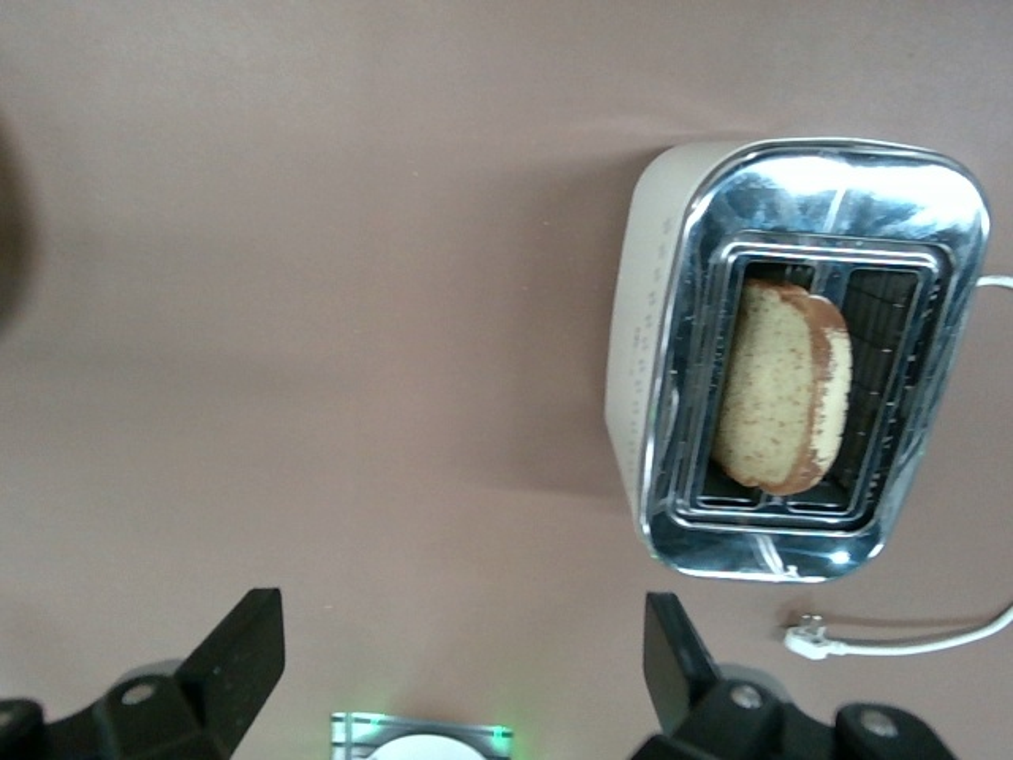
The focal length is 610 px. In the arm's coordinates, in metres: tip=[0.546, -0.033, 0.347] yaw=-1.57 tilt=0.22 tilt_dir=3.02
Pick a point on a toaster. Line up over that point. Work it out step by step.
Toaster: pixel (874, 225)
Going straight down, the gripper lands at: (503, 311)
Offset right in the picture: about 0.183 m
Offset up in the picture: about 0.083 m
Picture right, in the arm's axes = (cos(yaw), sin(yaw)) = (cos(-1.57), sin(-1.57)) = (0.001, -1.000)
Picture up, in the arm's axes = (-sin(yaw), cos(yaw)) = (1.000, 0.001)
Move = offset right * picture right + offset up * picture up = 0.183 * (0.001, -1.000) + 0.083 * (1.000, 0.001) = (0.083, -0.183) m
New position = tip + move = (0.546, -0.033) + (0.083, -0.183) = (0.629, -0.216) m
Length of the move = sqrt(0.083^2 + (-0.183)^2) = 0.201 m
Lined up already (within 0.02 m)? 0.201 >= 0.02, so no
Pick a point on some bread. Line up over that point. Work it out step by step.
Bread: pixel (782, 412)
Going straight down, the gripper lands at: (503, 311)
Offset right in the picture: about 0.141 m
Offset up in the picture: about -0.004 m
Picture right, in the arm's axes = (cos(yaw), sin(yaw)) = (cos(-1.57), sin(-1.57)) = (0.001, -1.000)
Picture up, in the arm's axes = (-sin(yaw), cos(yaw)) = (1.000, 0.001)
Move = offset right * picture right + offset up * picture up = 0.141 * (0.001, -1.000) + (-0.004) * (1.000, 0.001) = (-0.004, -0.141) m
New position = tip + move = (0.546, -0.033) + (-0.004, -0.141) = (0.542, -0.174) m
Length of the move = sqrt((-0.004)^2 + (-0.141)^2) = 0.141 m
Lined up already (within 0.02 m)? 0.141 >= 0.02, so no
